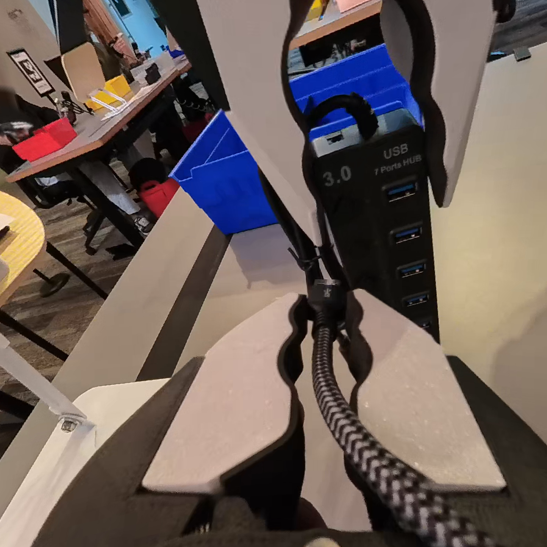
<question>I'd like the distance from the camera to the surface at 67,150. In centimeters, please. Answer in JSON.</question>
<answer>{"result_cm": 221.8}</answer>
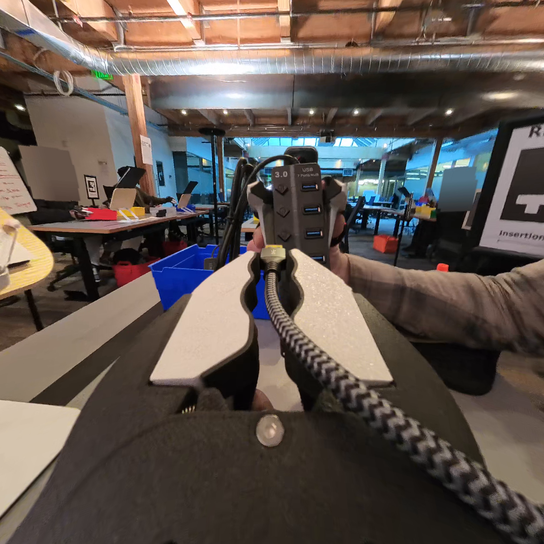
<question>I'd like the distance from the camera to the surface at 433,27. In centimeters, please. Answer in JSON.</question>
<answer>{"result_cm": 295.4}</answer>
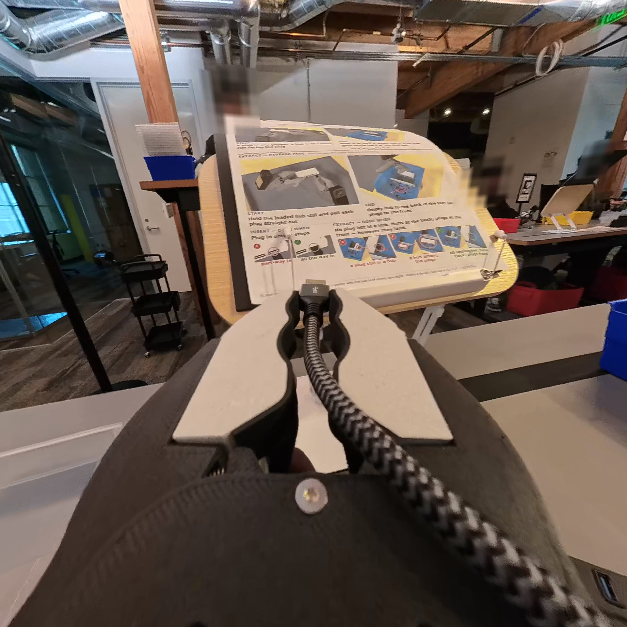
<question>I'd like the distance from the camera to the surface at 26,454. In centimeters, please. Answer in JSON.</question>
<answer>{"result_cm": 31.2}</answer>
